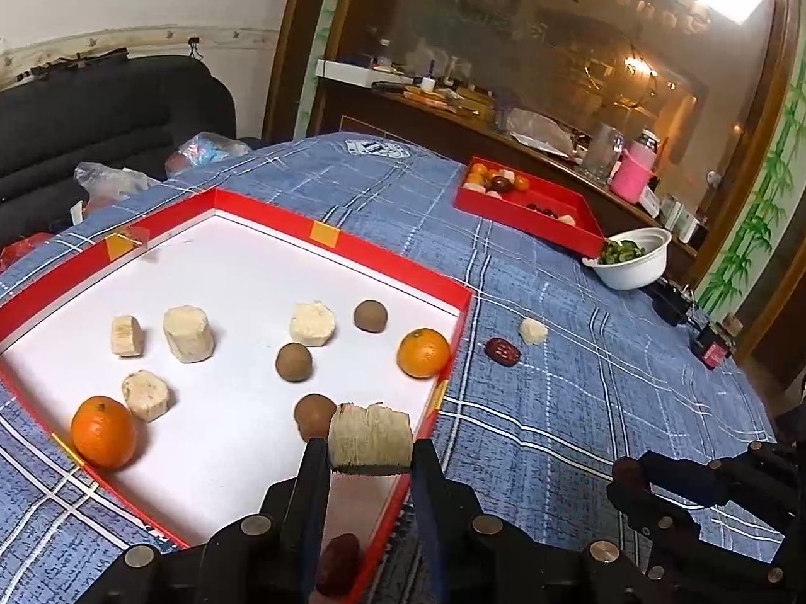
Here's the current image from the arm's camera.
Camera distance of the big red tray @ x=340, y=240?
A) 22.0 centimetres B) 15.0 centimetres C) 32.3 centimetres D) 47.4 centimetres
C) 32.3 centimetres
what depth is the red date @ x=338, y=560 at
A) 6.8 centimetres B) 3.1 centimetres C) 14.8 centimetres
C) 14.8 centimetres
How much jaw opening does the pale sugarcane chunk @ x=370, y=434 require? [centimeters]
2.4 centimetres
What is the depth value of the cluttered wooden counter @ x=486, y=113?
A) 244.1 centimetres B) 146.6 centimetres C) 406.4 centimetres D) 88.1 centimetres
D) 88.1 centimetres
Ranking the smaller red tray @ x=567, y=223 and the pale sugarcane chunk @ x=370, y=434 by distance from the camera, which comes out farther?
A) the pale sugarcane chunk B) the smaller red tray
B) the smaller red tray
